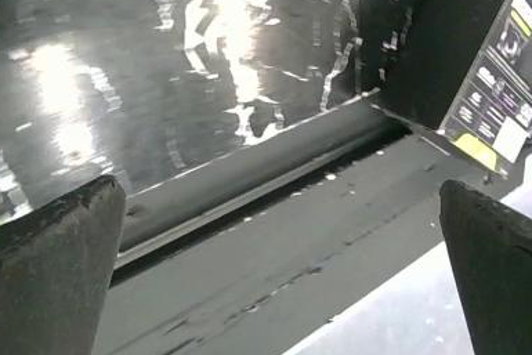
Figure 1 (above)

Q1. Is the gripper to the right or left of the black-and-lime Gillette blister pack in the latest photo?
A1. Left.

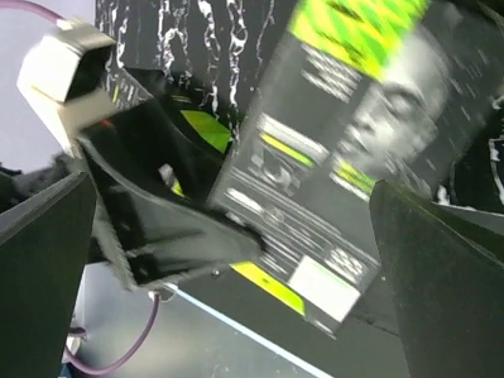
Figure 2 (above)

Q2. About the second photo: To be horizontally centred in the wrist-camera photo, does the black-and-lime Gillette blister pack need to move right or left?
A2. Left.

